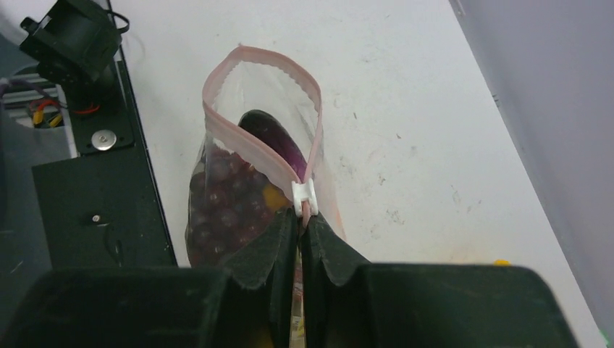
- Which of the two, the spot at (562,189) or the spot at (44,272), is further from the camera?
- the spot at (562,189)
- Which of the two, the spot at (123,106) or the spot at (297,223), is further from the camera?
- the spot at (123,106)
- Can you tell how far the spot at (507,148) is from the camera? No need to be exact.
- about 667mm
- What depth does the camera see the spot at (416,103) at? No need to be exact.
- about 621mm
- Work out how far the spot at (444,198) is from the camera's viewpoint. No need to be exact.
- about 583mm
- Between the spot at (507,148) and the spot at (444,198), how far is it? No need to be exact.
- about 218mm
